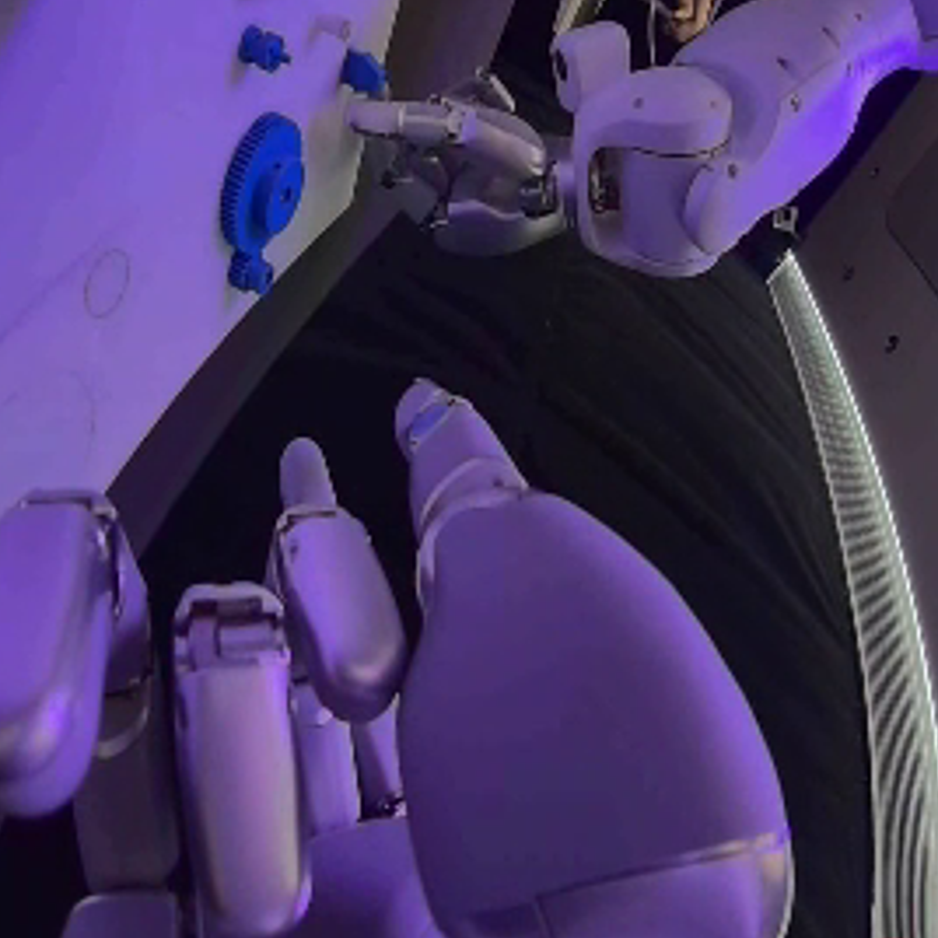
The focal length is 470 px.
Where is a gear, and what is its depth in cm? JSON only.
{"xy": [264, 173], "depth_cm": 19.3}
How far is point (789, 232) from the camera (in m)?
2.022
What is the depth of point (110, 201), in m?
0.119
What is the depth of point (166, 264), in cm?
17.5
